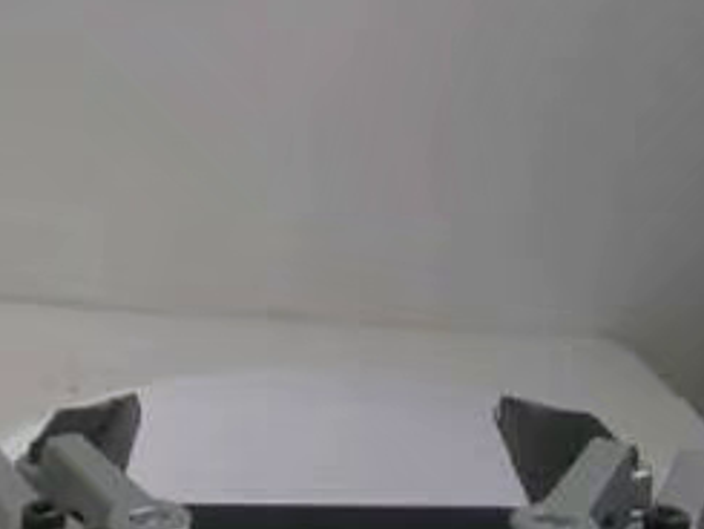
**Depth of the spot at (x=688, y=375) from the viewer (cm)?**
~72.4 centimetres

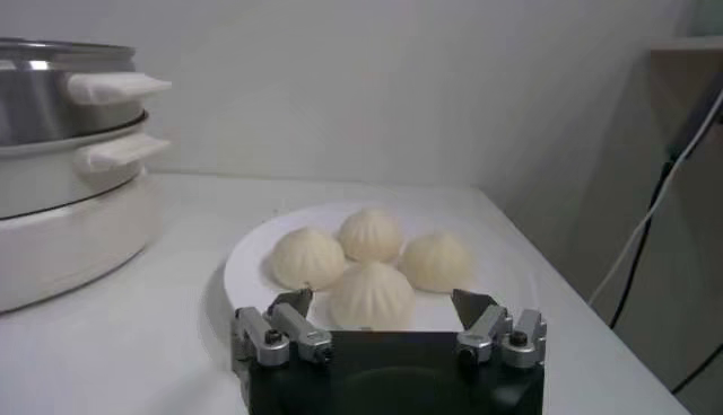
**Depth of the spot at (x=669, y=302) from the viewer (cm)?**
~64.9 centimetres

